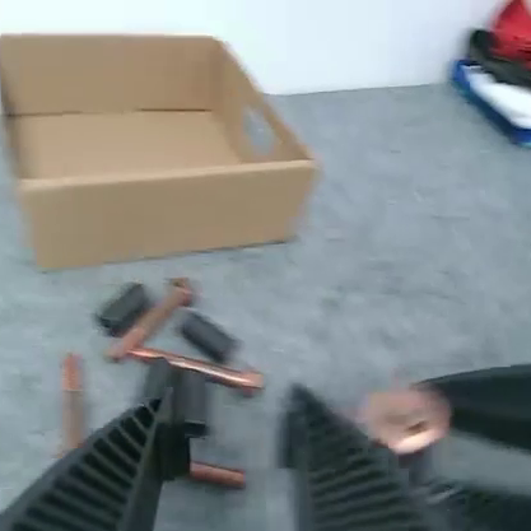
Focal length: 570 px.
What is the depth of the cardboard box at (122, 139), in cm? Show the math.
Actual span ≈ 20.5 cm
Opposite edges: (10, 154), (280, 120)
Apparent span = √((280 - 10)² + (154 - 120)²) = 272 px
Depth = focal length × actual span / apparent span = 570 × 20.5 / 272 = 43.0 cm
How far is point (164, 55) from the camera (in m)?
0.476
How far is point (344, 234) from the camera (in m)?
0.447
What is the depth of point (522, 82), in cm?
58.7
